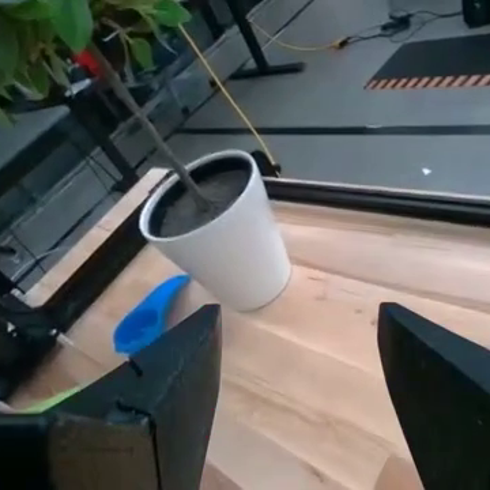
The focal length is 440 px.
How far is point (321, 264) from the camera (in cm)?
50.1
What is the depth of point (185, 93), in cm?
376.2
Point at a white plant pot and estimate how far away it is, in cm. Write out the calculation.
Position in the image: (232, 253)
Edges: (188, 271), (266, 193)
Apparent size = √((266 - 188)² + (271 - 193)²) = 110 px
Physical size ≈ 10.9 cm
Distance = focal length · physical size / apparent size = 440 · 10.9 / 110 = 43.6 cm
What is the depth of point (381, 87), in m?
2.64
